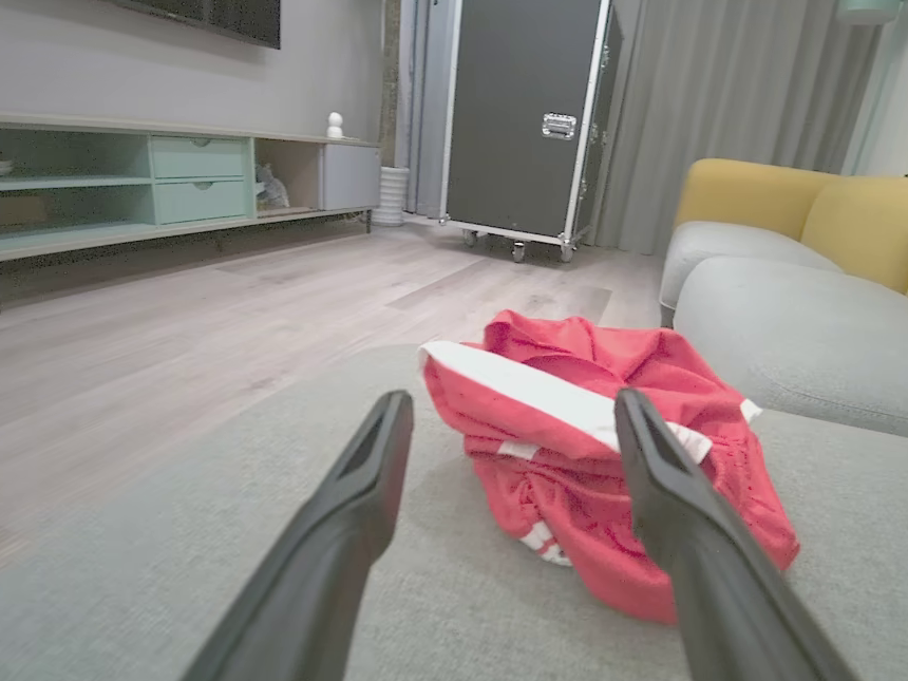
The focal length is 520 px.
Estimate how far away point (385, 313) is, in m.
1.71
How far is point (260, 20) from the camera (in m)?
2.19
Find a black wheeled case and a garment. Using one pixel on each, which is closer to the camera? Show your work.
Black wheeled case: at (526, 111), depth ≈ 246.8 cm
Garment: at (573, 438), depth ≈ 23.1 cm
Comparison: 23.1 < 246.8
Closer: garment
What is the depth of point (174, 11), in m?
1.81
